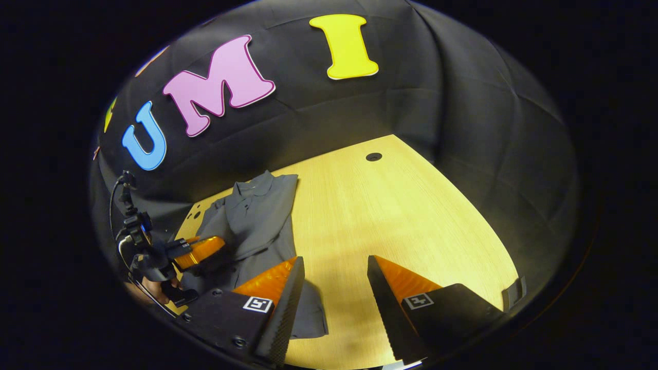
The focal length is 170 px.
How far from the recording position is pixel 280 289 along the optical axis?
0.291 ft

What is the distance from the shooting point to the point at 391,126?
576 mm

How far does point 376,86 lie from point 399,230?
0.49 m

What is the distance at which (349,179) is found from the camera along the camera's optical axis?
1.513ft

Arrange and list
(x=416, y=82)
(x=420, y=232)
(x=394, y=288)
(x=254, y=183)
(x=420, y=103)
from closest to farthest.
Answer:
1. (x=394, y=288)
2. (x=420, y=232)
3. (x=416, y=82)
4. (x=420, y=103)
5. (x=254, y=183)

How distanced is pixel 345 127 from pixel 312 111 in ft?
0.45

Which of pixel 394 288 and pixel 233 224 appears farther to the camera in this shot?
pixel 233 224

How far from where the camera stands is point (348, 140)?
0.60 meters

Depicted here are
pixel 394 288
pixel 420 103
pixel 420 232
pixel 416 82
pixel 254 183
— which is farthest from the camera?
pixel 254 183

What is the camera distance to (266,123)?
0.47m

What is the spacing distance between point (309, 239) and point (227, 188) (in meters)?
0.56

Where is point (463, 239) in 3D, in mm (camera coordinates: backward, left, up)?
(-208, -235, -100)

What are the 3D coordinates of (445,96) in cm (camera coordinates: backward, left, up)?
(-40.7, -43.4, 39.3)

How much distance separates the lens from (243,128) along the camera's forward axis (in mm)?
459

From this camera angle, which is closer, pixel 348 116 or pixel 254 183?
pixel 348 116

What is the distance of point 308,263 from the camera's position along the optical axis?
287mm

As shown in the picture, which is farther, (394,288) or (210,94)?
(210,94)

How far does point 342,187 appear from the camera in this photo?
1.453 feet

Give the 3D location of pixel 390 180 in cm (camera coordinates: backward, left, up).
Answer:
(-40.0, -15.4, 2.7)

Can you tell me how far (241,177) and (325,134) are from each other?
39.9 centimetres

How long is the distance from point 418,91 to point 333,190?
1.722ft

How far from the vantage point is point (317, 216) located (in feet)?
1.26

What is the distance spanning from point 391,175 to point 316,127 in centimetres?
31.1
